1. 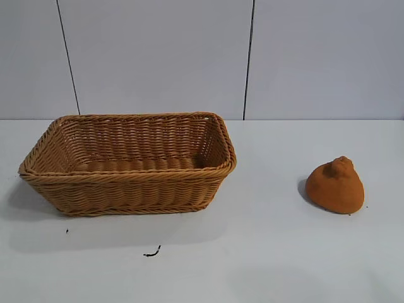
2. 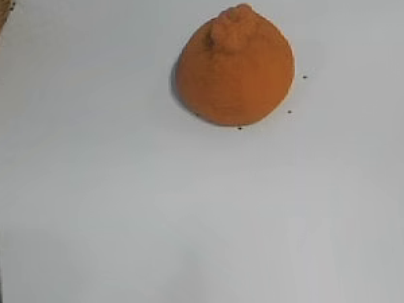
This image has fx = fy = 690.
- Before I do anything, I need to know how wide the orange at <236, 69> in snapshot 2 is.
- 0.083 m
